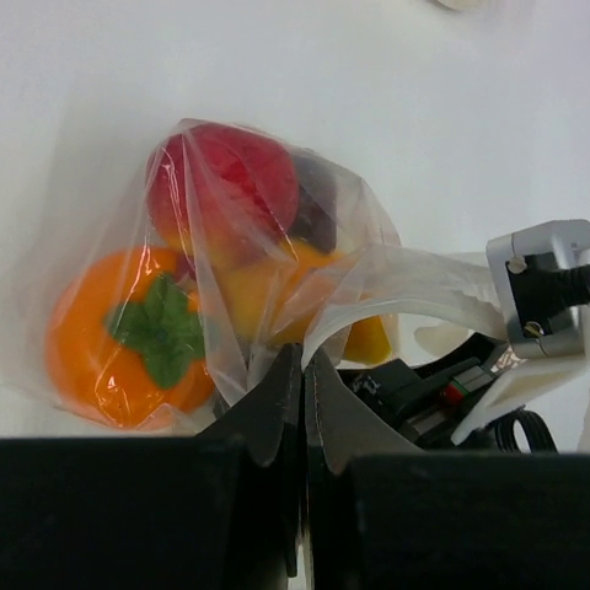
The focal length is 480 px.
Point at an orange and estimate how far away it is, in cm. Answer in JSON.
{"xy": [103, 384], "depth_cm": 19.5}
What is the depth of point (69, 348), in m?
0.193
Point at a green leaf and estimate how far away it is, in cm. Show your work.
Location: (125, 322)
Edges: (114, 308), (148, 342)
Span in the image = √((148 - 114)² + (342 - 308)²) = 48 px
Physical span ≈ 2.0 cm
Depth = focal length · physical span / span in the image = 480 · 2.0 / 48 = 20.0 cm
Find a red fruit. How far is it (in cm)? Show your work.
Location: (232, 172)
Edges: (148, 195), (298, 195)
Span in the image = 298 - 148 = 150 px
Physical span ≈ 7.0 cm
Depth = focal length · physical span / span in the image = 480 · 7.0 / 150 = 22.4 cm
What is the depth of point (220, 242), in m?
0.217
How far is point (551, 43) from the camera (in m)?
0.477
